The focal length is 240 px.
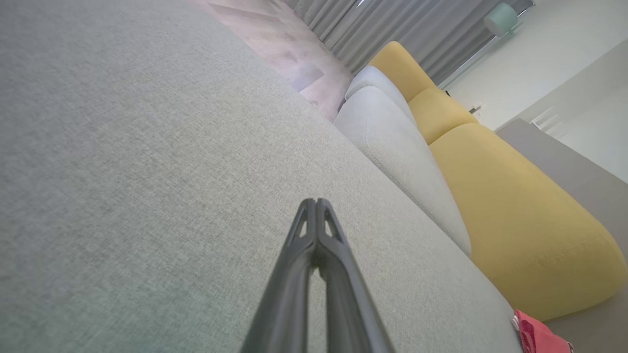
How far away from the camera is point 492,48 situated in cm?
267.4

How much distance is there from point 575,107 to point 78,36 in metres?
2.336

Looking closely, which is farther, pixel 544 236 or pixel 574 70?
pixel 574 70

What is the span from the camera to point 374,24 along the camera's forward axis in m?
3.027

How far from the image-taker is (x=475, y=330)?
31.0cm

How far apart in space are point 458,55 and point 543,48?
1.252 m

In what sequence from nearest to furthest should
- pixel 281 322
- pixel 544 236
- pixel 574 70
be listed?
1. pixel 281 322
2. pixel 544 236
3. pixel 574 70

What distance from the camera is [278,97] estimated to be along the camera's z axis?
1.080 feet

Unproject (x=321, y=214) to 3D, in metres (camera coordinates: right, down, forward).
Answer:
(0.003, 0.011, 0.090)

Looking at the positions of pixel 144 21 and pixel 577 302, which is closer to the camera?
pixel 144 21

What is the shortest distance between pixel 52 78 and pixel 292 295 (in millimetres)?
201

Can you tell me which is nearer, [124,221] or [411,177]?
[124,221]

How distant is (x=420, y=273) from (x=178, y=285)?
0.887 ft

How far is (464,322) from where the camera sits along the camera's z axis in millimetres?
300

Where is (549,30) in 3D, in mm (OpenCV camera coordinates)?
(2083, -1390, 1970)

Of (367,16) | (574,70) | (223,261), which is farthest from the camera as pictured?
(367,16)

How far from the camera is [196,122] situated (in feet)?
0.637

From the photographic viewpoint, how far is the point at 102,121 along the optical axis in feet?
0.476

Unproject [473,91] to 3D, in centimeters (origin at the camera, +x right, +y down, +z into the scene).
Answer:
(157.3, -94.0, 231.2)

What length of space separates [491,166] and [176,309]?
4.155ft

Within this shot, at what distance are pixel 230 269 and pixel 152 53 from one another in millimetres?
208

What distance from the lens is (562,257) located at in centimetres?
63.6

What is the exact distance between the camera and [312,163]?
0.904 ft
